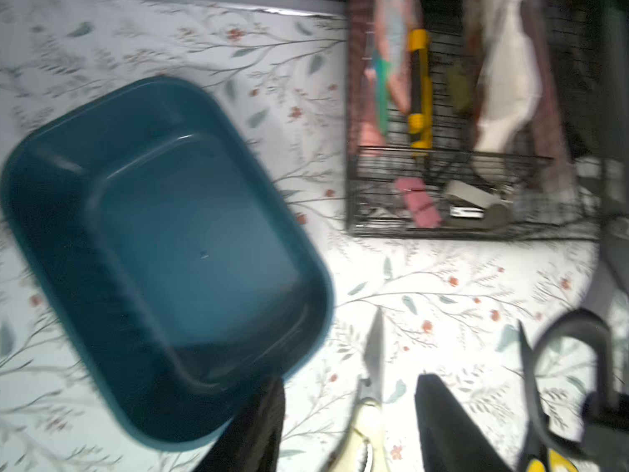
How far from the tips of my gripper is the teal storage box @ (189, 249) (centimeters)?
~22.6 cm.
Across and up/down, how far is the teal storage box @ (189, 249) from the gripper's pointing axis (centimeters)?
Left by 14.7 cm / down by 4.7 cm.
